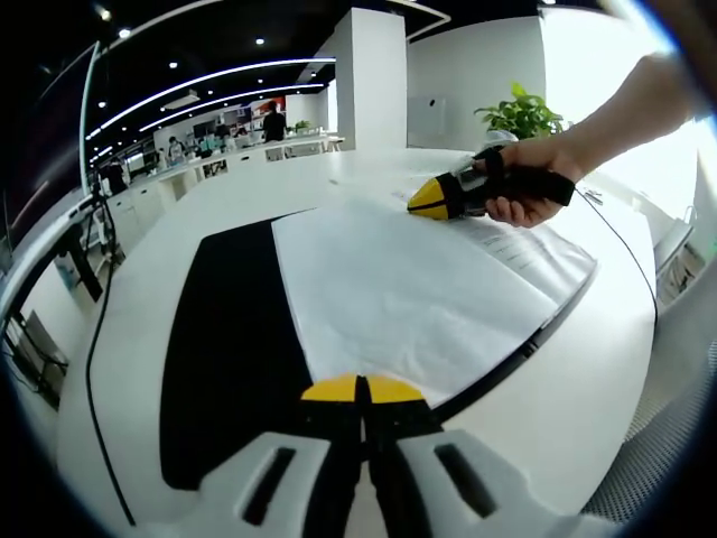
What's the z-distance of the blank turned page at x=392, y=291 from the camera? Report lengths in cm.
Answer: approximately 17.9 cm
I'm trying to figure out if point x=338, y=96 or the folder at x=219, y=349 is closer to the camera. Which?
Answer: the folder at x=219, y=349
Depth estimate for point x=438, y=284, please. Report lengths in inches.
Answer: approximately 7.1 in
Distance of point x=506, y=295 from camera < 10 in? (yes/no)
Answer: yes
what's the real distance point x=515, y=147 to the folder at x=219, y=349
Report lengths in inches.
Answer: approximately 13.4 in
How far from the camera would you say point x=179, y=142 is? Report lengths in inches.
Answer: approximately 144.4 in
